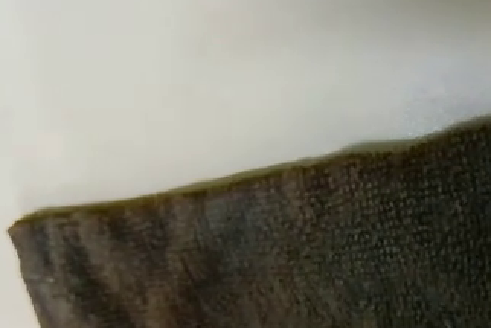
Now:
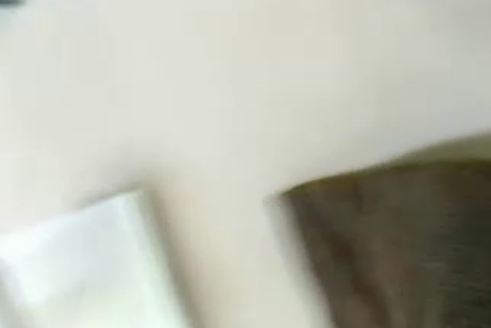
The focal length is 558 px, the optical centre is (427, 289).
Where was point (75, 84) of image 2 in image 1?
out of view
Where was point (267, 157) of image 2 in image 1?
[19, 144]
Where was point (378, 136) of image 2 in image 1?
[167, 99]
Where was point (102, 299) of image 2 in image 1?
out of view
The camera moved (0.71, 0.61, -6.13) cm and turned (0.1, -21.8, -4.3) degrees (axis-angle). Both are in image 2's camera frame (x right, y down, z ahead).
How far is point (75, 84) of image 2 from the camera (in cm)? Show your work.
Match in image 1: out of view, so can't triangulate
Depth by eye: about 28.2 cm
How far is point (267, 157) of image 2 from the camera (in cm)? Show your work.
Match in image 1: (19, 144)
Lens distortion: too large to triangulate
Depth by eye: about 22.9 cm
